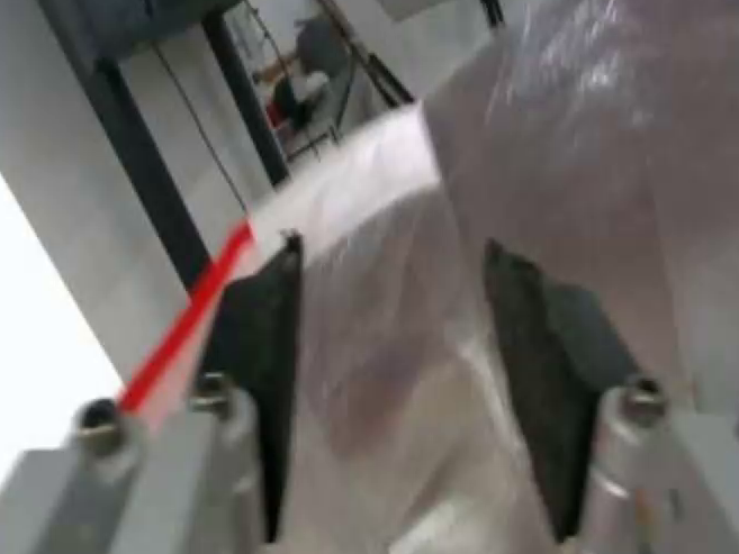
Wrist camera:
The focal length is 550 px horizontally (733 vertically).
The photo places the spot at [41, 418] at a depth of 0.789 m.
Comparing the spot at [252, 167] with the spot at [72, 279], the nearer to the camera is the spot at [72, 279].
The spot at [60, 209] appears at a camera distance of 0.734 m.
Judging by eye, the spot at [126, 208] is 0.851 m from the camera.
